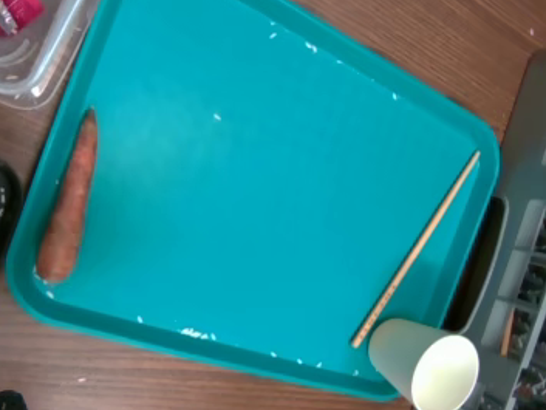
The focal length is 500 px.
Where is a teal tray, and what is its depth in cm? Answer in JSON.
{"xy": [286, 152], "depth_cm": 44.0}
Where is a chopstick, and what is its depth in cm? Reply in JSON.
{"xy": [467, 169], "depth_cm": 52.1}
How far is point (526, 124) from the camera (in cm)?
52.2
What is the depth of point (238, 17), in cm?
40.2
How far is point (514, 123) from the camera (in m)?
0.54
